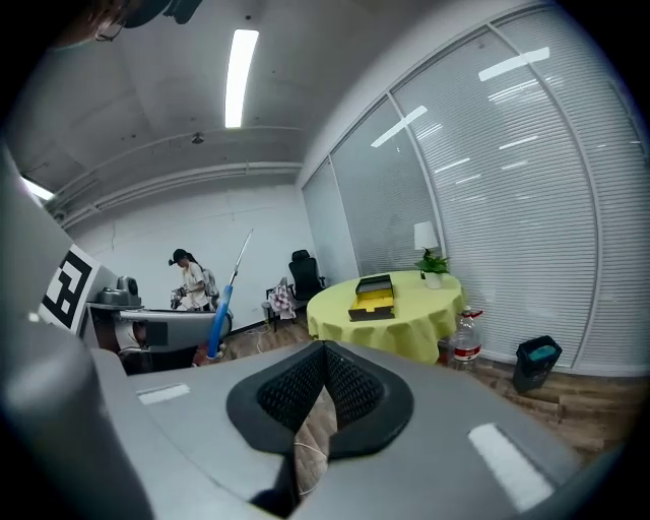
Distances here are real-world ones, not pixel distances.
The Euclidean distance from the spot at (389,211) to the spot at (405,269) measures 57.6 cm.
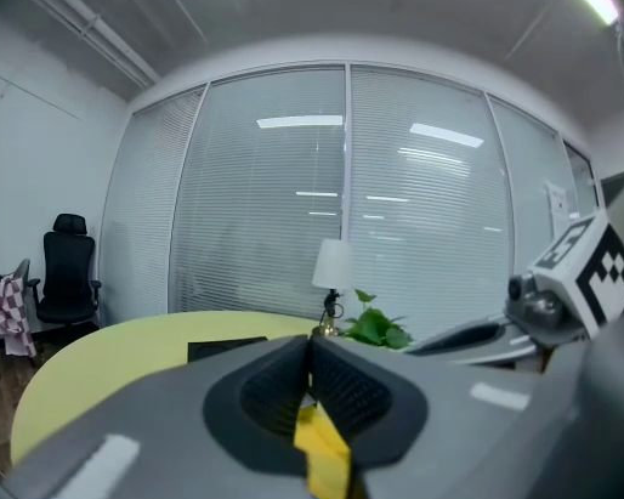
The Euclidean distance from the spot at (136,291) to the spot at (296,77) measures 195.5 cm.
